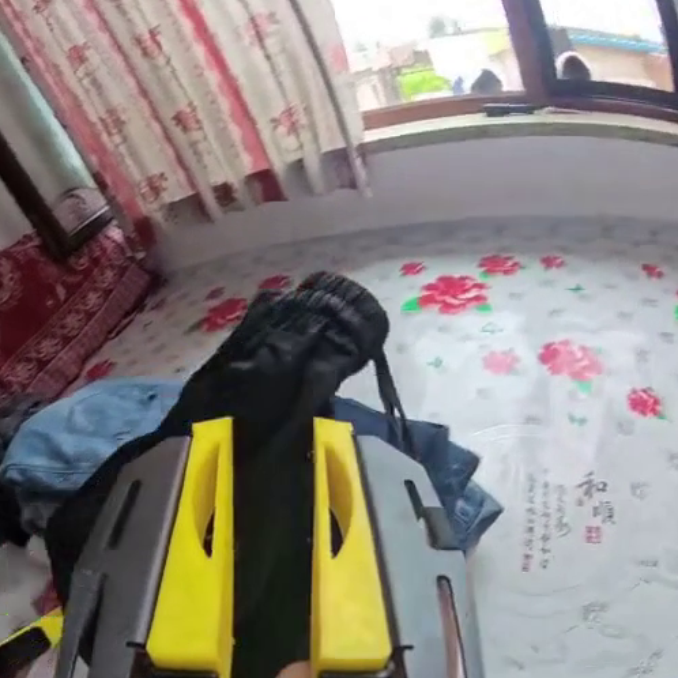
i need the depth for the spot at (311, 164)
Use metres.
It's roughly 1.188 metres from the lens.
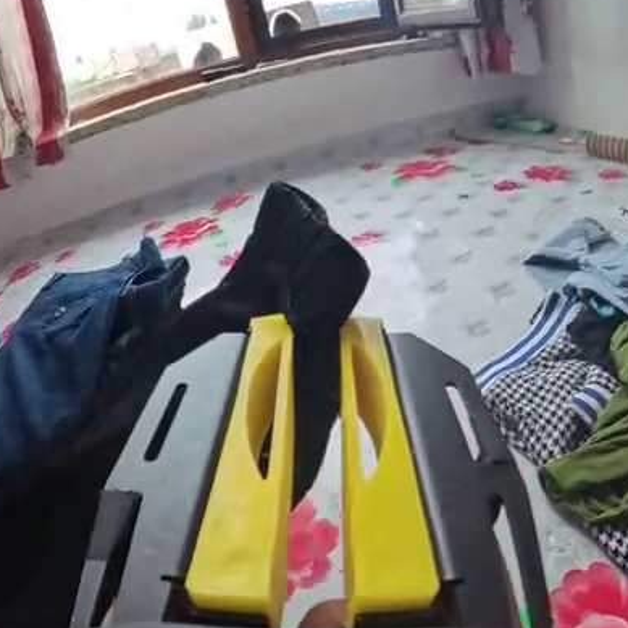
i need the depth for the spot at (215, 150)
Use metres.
It's roughly 1.458 metres from the lens.
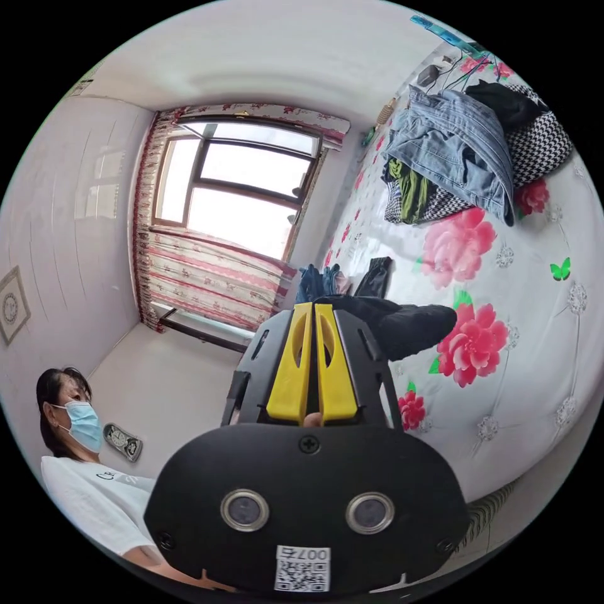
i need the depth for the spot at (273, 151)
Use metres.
It's roughly 1.495 metres from the lens.
